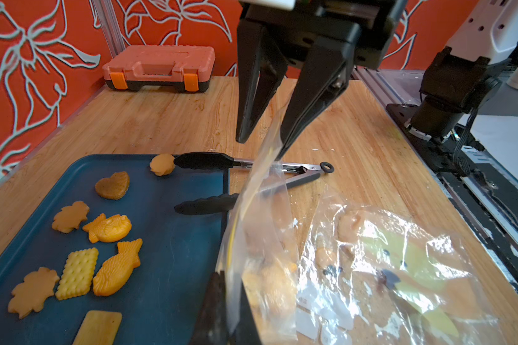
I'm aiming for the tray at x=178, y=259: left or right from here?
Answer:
left
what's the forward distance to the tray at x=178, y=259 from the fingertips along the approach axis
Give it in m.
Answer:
0.116
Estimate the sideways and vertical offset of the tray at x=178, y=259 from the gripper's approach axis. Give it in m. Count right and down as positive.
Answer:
-0.061, 0.123
